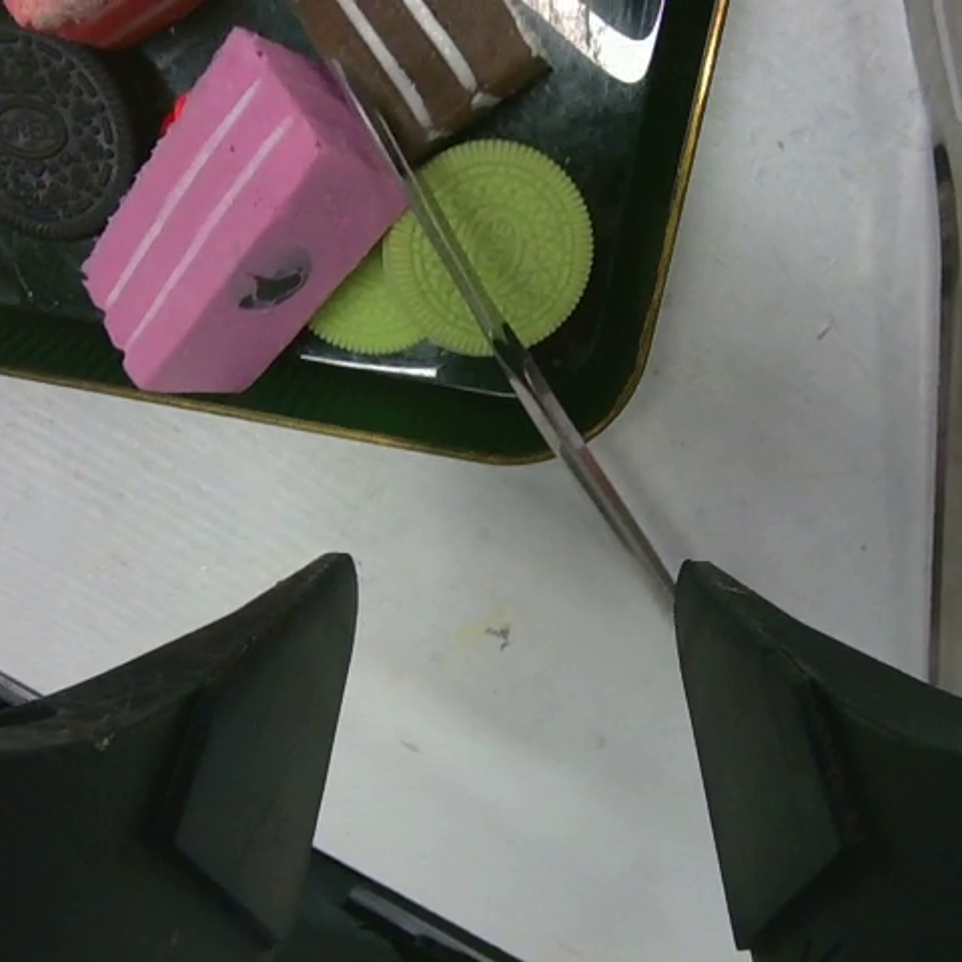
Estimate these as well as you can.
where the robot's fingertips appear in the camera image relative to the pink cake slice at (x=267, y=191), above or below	Below.
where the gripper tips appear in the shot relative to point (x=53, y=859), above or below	Above.
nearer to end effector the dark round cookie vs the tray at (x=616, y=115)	The tray.
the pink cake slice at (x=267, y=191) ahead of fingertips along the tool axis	4.5 cm.
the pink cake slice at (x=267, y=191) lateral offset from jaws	Left 4.3 cm.
